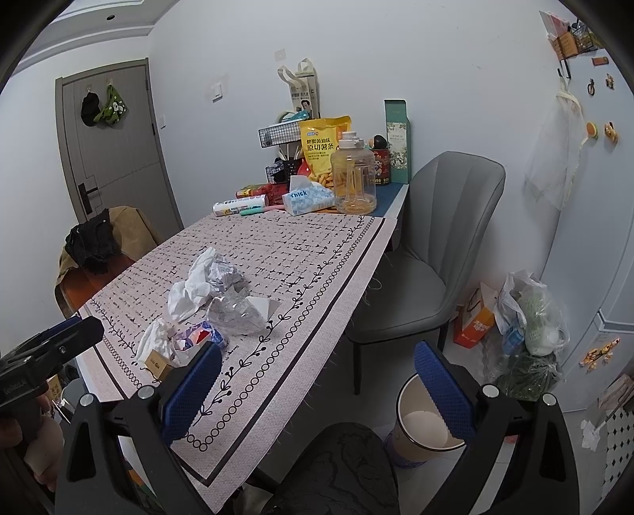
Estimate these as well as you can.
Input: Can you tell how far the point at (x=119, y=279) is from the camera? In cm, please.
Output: 54 cm
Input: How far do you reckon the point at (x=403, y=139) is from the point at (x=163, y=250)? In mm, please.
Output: 938 mm
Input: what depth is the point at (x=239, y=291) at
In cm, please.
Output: 42 cm
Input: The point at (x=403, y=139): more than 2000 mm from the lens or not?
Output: no
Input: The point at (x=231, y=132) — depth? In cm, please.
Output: 122 cm
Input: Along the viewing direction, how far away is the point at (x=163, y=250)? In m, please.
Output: 0.64 m
